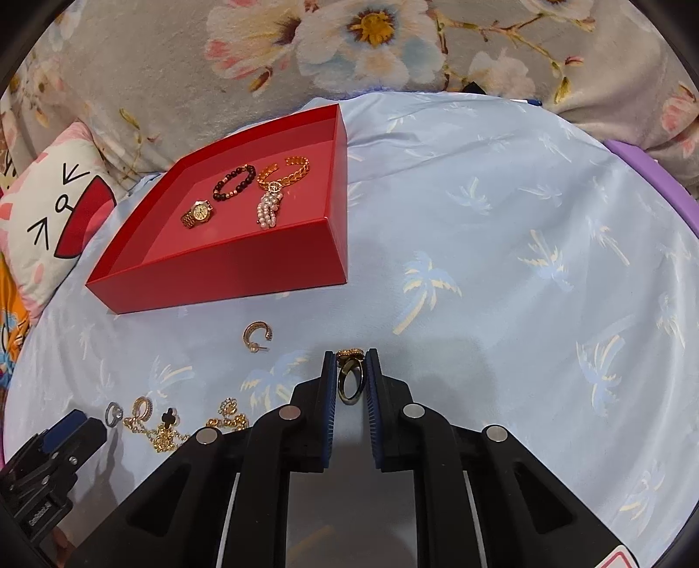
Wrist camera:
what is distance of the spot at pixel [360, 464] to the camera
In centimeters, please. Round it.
Roughly 10 cm from the viewpoint.
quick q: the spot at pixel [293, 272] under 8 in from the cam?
Yes
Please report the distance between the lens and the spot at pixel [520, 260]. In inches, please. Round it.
About 6 in.
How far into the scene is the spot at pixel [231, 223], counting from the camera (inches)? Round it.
I'd estimate 9 in.
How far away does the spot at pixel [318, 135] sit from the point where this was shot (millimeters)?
Around 295 mm.
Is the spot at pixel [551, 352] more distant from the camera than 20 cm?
No
